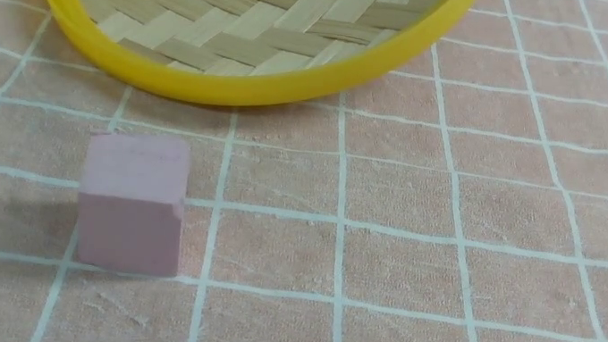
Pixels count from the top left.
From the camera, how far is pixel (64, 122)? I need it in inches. 13.2in.
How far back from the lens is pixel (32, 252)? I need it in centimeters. 27.9cm.
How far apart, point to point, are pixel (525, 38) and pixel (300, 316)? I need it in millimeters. 252mm.
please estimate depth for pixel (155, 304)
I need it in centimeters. 27.0cm.
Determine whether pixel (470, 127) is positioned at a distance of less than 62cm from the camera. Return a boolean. True
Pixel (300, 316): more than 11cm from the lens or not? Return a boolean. True
